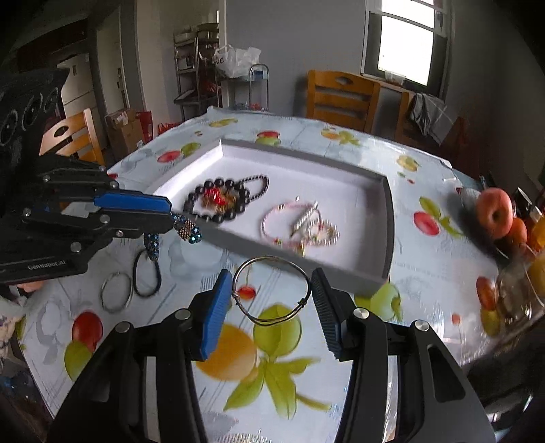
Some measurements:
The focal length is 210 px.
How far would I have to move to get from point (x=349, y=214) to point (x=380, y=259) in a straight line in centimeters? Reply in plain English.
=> Straight line: 8.6 cm.
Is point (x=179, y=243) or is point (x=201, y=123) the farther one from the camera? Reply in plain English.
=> Point (x=201, y=123) is the more distant one.
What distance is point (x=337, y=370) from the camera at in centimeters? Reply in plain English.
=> 13.6 cm from the camera.
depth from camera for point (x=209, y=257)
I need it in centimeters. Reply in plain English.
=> Close to 22.0 cm.
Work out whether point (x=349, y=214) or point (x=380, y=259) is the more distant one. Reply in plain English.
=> That's point (x=349, y=214).
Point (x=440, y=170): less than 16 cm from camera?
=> no
